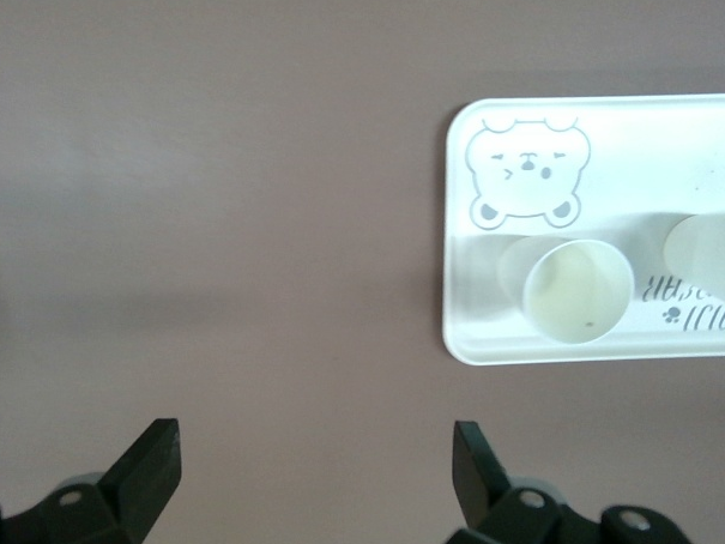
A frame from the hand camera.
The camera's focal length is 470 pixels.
<question>For someone being photographed and looking back at this camera, is the tray at (622, 168) on their right or left?</question>
<answer>left</answer>
<question>Suppose you stand behind the camera facing the same way. Which shoulder, right or left, is the cup at (572, 288) closer to?</question>
<answer>right</answer>
